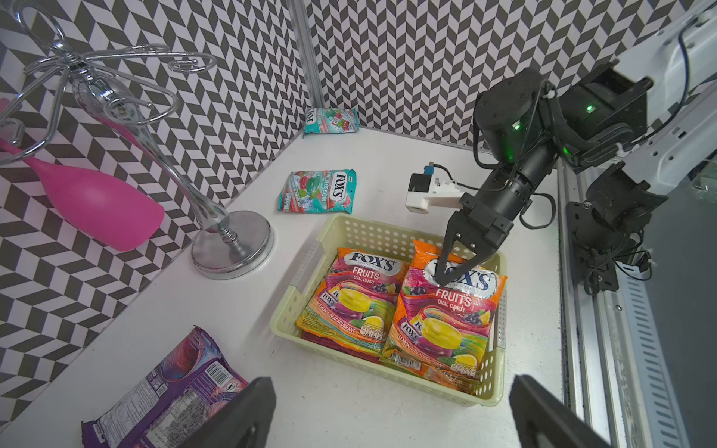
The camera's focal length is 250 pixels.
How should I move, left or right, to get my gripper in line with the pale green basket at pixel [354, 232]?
Left
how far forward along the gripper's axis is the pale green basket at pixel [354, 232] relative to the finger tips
34.2cm
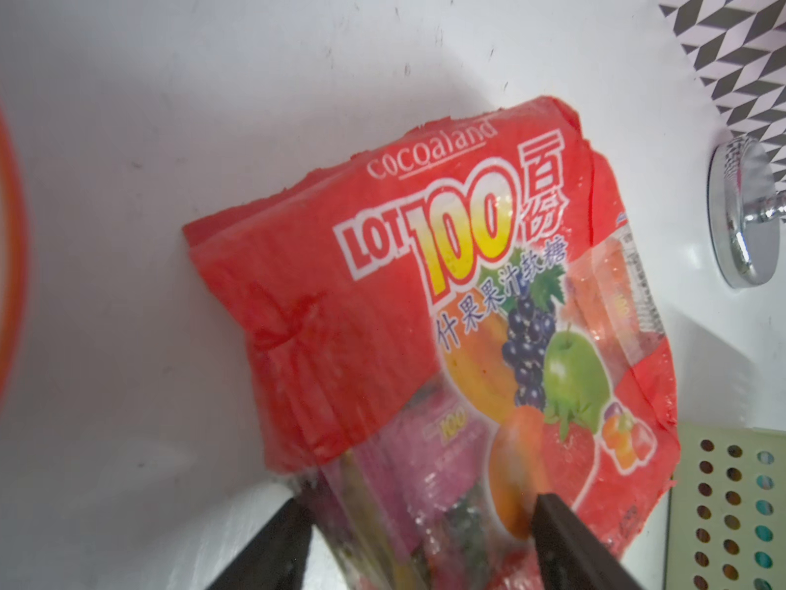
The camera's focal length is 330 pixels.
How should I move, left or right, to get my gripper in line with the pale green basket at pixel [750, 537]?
Right
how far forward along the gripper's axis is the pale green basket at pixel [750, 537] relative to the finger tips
6.8cm
